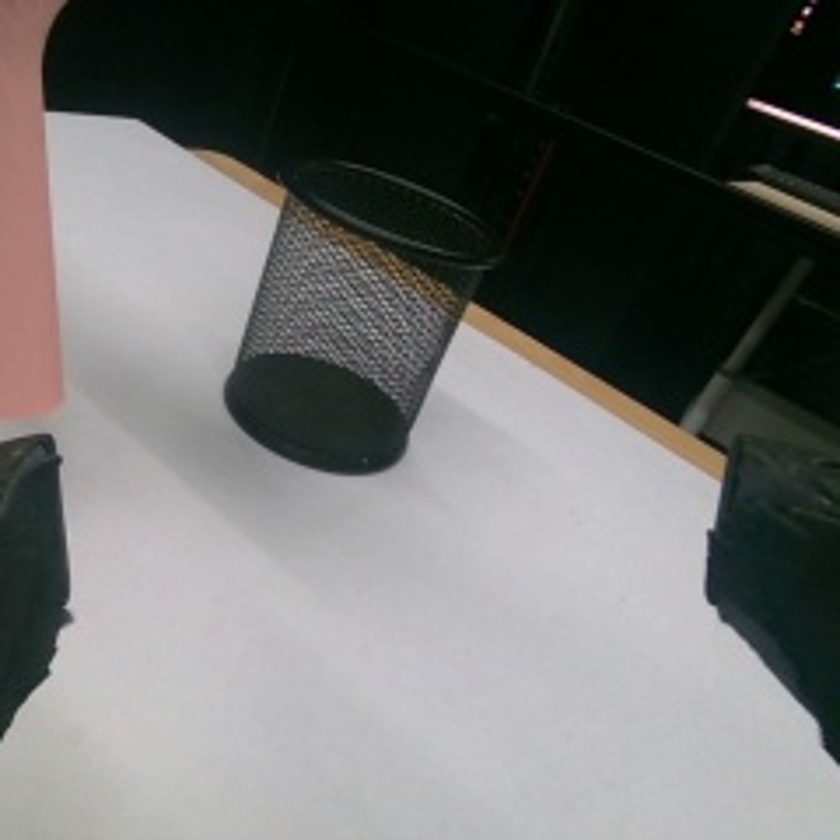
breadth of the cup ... 3.0 inches
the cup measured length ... 4.9 inches
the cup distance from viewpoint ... 10.6 inches
